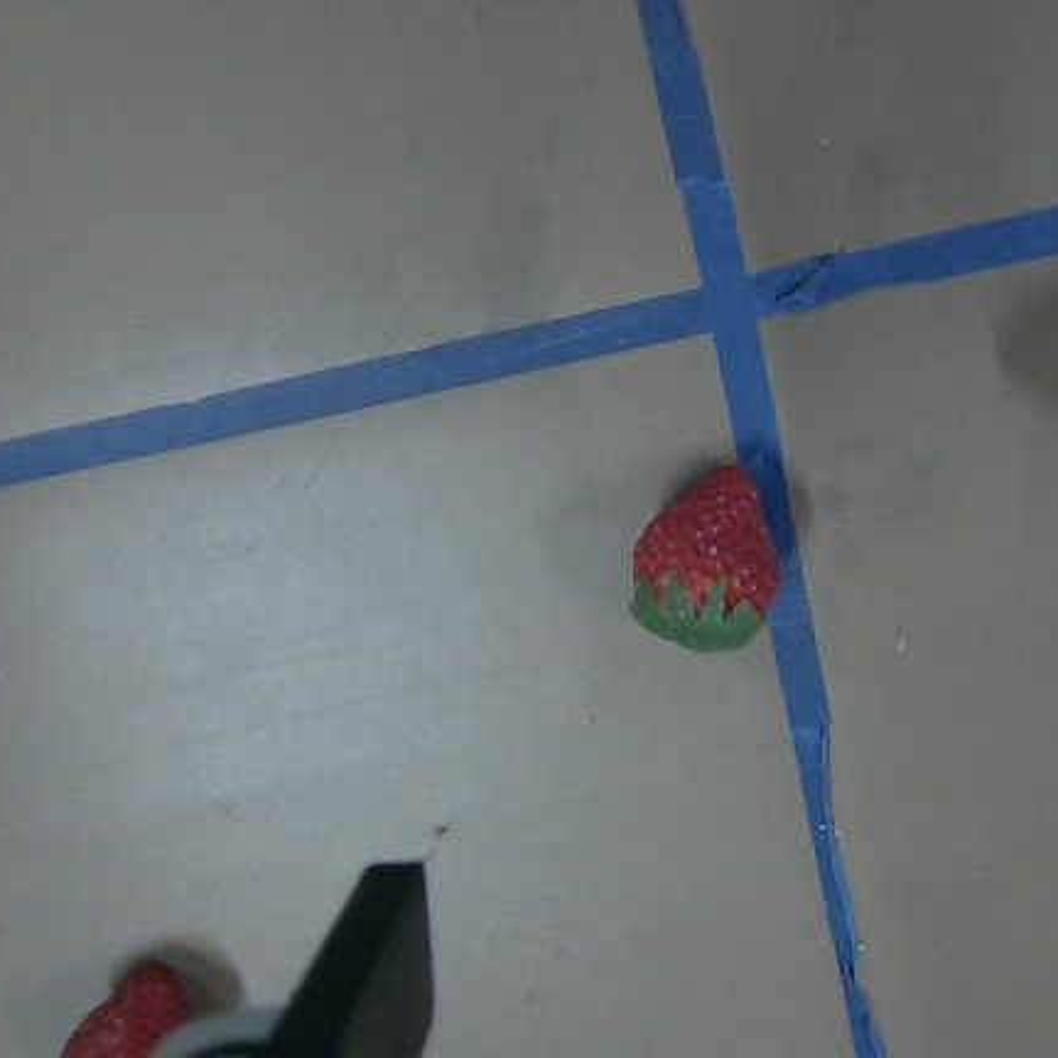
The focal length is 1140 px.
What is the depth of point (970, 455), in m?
0.253
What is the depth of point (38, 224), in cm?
23.8
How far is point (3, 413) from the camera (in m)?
0.248
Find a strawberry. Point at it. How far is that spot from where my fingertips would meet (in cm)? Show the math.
Where the fingertips would meet: at (767, 883), depth: about 16.0 cm
Strawberry: at (708, 573), depth: about 22.8 cm
Forward = object depth - fingertip depth = 22.8 - 16.0 = 6.8 cm
Right of the fingertips: about -0.7 cm
Down from the fingertips: about -3.8 cm
Total distance = sqrt(forward^2 + right^2 + down^2) = sqrt(6.8^2 + (-0.7)^2 + (-3.8)^2) = 7.8 cm
